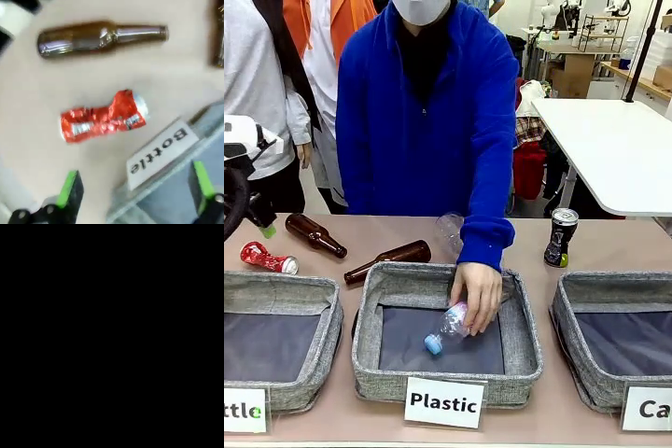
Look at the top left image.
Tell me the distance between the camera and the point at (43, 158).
340 mm.
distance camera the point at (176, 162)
219 mm.
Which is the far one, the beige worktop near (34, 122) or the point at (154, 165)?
The beige worktop near (34, 122).
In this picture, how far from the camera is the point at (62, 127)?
272 mm.
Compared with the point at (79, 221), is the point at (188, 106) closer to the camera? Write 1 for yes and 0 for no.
1
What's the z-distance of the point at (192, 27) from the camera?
281 mm.
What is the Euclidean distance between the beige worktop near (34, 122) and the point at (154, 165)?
225 mm.
